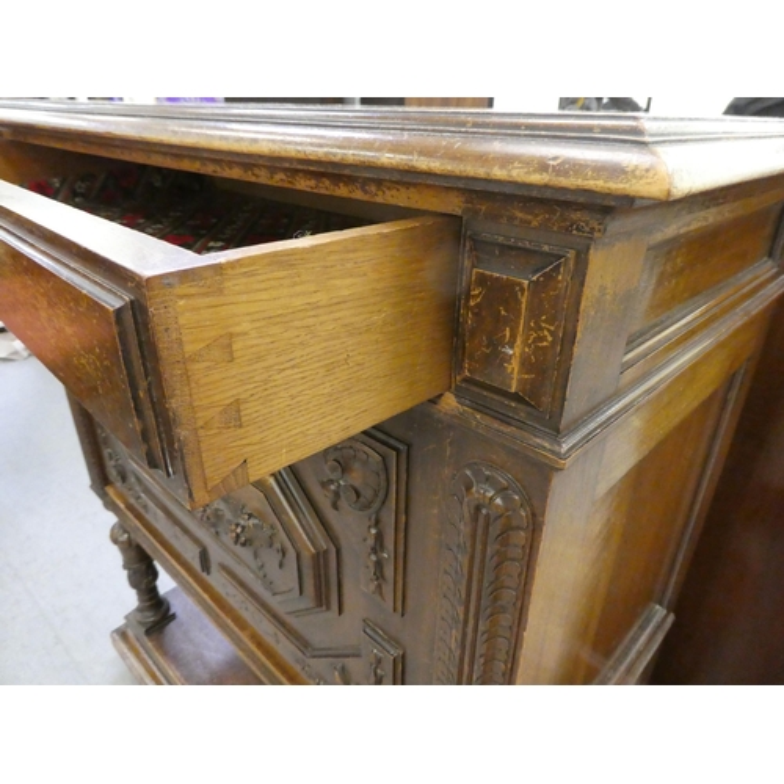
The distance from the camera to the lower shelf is one hundred sixty centimetres.
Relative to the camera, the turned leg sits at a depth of one hundred sixty-two centimetres.
